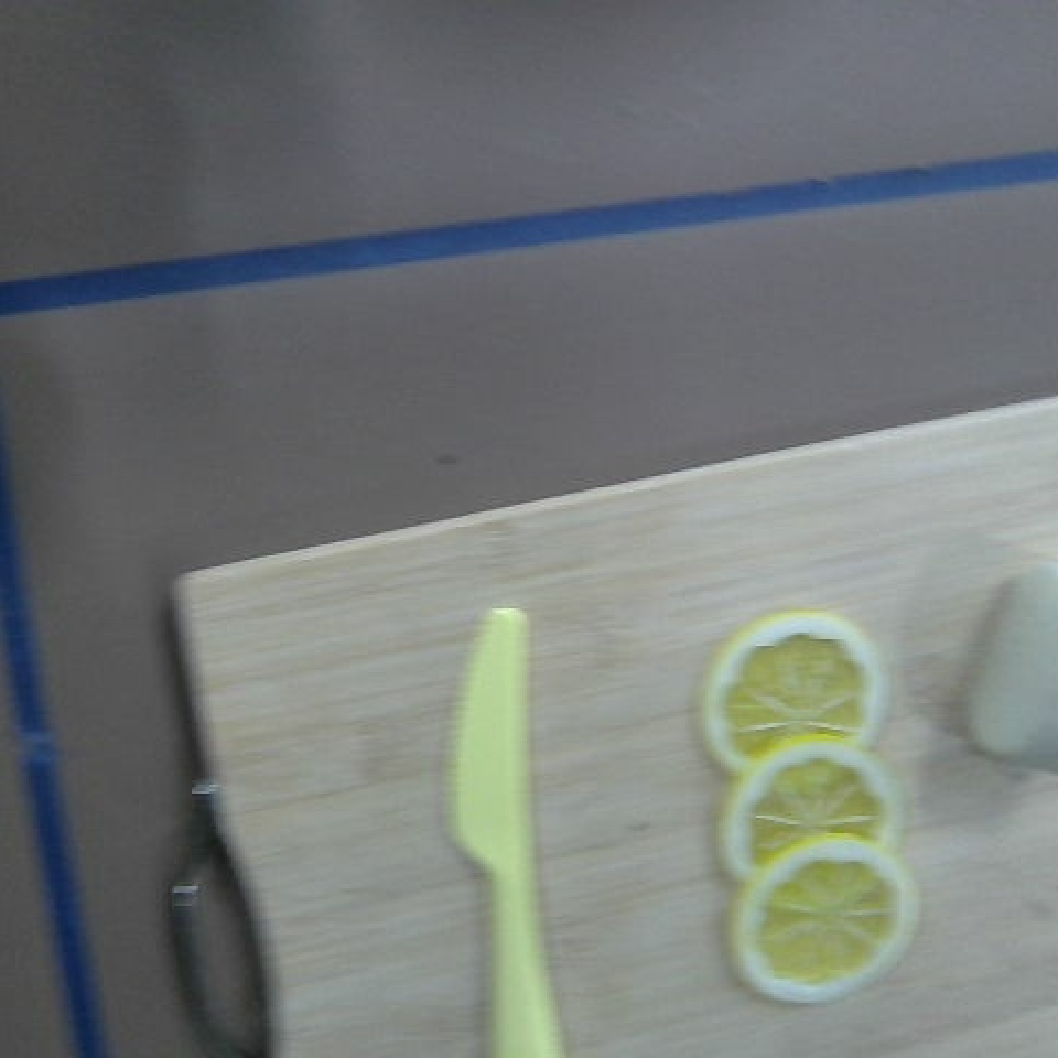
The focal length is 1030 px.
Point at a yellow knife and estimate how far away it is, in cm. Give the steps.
Pixel: (494, 832)
Endpoints: (457, 839), (532, 832)
Size in the image = √((532 − 457)² + (839 − 832)²) = 75 px
Physical size ≈ 2.3 cm
Depth = focal length × physical size ÷ size in the image = 1030 × 2.3 ÷ 75 = 31.6 cm
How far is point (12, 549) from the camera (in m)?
0.310
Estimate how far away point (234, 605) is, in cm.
30.8
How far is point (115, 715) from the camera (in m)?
0.317
